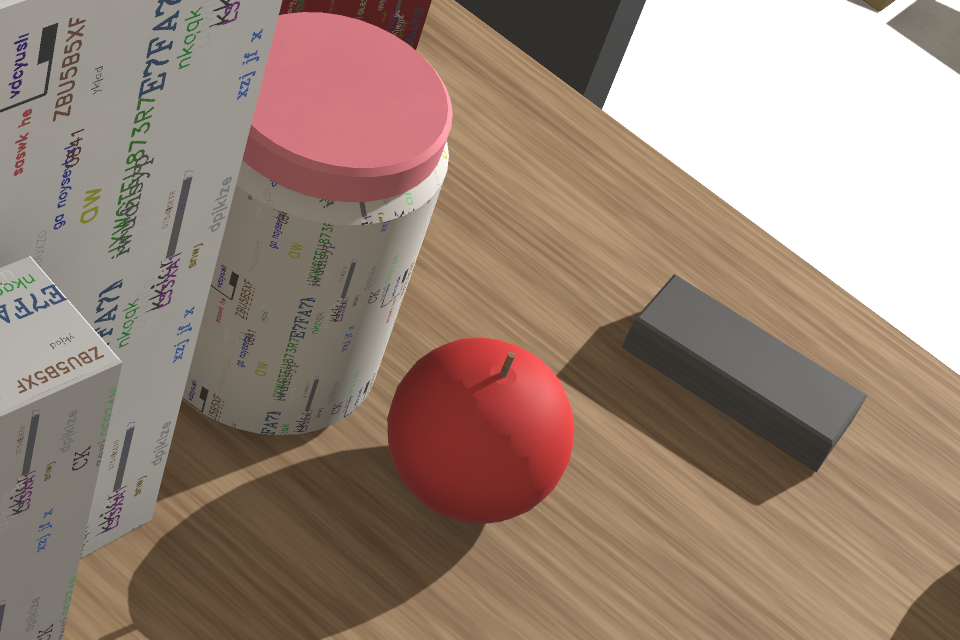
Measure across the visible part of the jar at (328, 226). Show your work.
Actual size ≈ 14.6 cm
Opposite edges: (276, 434), (379, 28)
Size in pixels = √((379 − 276)² + (434 − 28)²) = 419 px
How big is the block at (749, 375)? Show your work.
Actual size ≈ 8.8 cm
Opposite edges: (645, 308), (842, 434)
Size in pixels = √((842 − 645)² + (434 − 308)²) = 234 px
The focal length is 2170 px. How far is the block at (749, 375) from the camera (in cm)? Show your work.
Depth = focal length × actual size / size in pixels = 2170 × 8.8 / 234 = 81.6 cm
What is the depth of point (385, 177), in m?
0.68
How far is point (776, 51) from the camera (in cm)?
229.9
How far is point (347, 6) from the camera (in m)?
0.87
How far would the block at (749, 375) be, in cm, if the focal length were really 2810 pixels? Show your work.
Depth = focal length × actual size / size in pixels = 2810 × 8.8 / 234 = 105.7 cm
